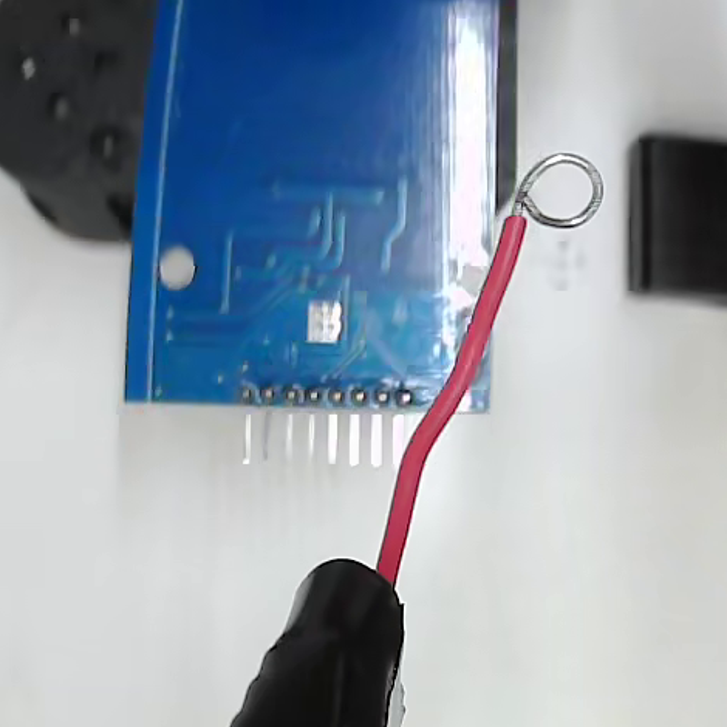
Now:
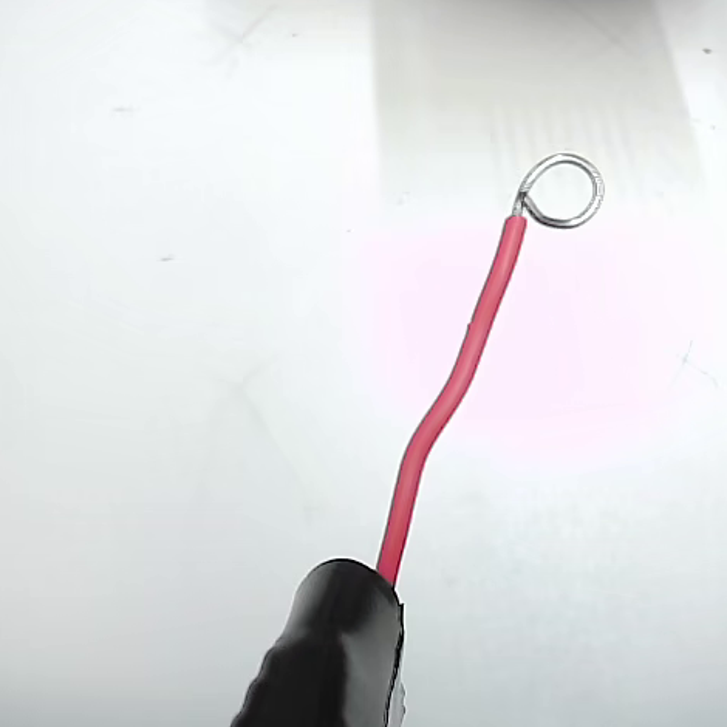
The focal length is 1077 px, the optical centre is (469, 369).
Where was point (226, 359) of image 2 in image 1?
[2, 639]
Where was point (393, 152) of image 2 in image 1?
[126, 454]
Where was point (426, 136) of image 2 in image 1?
[155, 438]
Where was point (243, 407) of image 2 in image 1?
[17, 679]
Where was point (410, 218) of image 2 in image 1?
[137, 528]
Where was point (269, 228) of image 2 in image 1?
[27, 523]
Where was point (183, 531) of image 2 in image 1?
out of view
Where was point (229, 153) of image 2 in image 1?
out of view
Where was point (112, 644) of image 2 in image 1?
out of view
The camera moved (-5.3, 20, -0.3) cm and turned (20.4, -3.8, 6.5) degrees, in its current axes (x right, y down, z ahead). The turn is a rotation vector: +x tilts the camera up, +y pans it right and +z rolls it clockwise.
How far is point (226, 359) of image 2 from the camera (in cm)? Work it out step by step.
Match in image 1: (2, 639)
Lens distortion: too large to triangulate
Depth by eye ≈ 25.4 cm
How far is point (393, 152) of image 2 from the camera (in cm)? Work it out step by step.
Match in image 1: (126, 454)
Lens distortion: too large to triangulate
Depth by eye ≈ 28.4 cm
